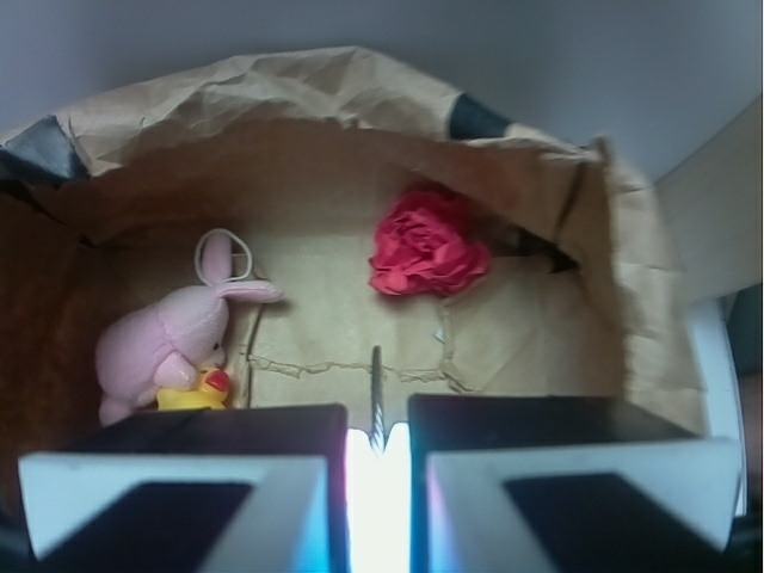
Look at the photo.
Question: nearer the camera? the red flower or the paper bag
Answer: the paper bag

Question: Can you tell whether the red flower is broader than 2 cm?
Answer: yep

